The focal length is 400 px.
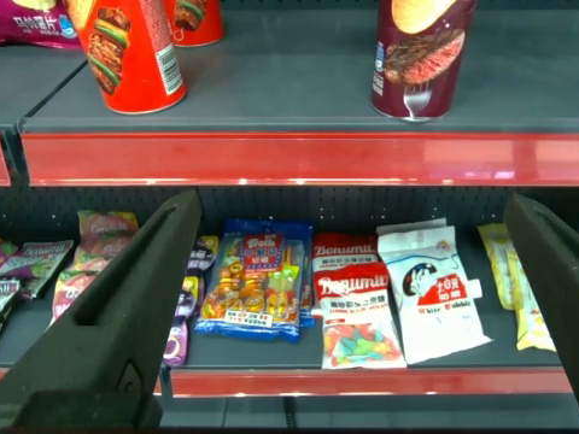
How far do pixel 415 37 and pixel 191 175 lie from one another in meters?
0.193

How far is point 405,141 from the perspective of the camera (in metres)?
0.294

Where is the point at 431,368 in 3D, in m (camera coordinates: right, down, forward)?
(0.214, 0.227, 0.572)

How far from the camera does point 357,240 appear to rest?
73.0cm

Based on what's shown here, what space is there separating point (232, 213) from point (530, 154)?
564mm

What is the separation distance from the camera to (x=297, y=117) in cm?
31.0

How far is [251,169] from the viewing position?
31.4cm

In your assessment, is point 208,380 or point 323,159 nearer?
point 323,159

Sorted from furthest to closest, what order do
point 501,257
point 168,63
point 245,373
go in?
point 501,257 > point 245,373 > point 168,63

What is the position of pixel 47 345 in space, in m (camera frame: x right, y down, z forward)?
(-0.045, 0.024, 0.079)

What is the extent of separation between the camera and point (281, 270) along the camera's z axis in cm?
67.8

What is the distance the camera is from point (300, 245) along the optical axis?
720mm

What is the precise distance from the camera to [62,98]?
1.196 feet

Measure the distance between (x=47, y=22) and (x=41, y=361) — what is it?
1.549 feet

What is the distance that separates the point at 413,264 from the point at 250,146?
0.435 m

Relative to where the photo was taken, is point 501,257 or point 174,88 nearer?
point 174,88

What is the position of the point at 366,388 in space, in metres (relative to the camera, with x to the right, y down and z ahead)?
(0.118, 0.262, 0.589)

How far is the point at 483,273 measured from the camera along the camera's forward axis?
680 millimetres

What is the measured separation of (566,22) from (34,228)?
3.147ft

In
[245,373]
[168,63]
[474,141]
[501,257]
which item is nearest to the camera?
[474,141]

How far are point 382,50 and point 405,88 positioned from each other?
33 millimetres

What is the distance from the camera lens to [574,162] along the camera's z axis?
11.30 inches

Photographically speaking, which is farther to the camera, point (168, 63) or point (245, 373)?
point (245, 373)
